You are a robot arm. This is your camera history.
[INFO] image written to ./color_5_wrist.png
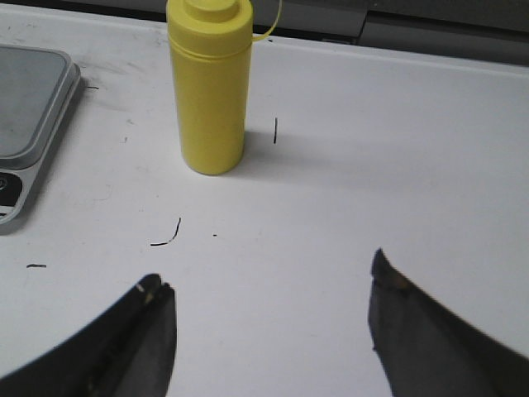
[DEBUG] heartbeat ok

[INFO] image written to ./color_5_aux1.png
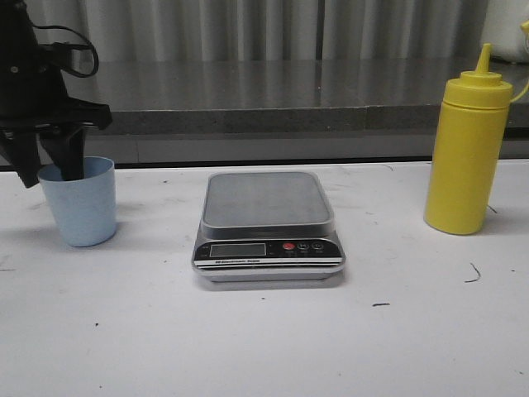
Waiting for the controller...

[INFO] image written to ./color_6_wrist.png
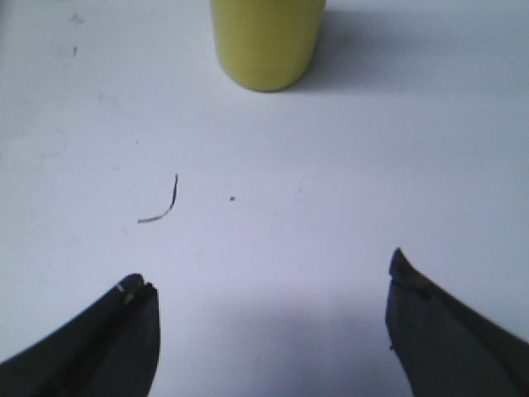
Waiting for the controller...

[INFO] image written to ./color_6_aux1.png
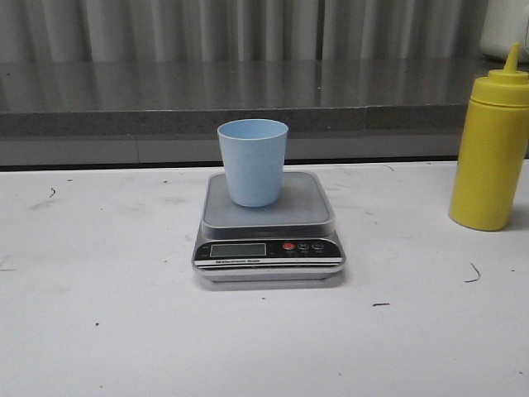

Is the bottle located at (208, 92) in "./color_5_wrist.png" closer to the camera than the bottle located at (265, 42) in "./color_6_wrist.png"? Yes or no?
no

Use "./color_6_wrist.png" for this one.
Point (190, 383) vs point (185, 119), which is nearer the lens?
point (190, 383)

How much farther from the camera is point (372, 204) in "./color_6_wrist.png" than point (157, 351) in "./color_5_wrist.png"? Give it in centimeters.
14.8 cm

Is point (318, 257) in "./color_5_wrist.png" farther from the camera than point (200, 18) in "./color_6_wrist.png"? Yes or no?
yes

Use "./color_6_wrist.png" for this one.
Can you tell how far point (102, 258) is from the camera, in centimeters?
23.4 cm

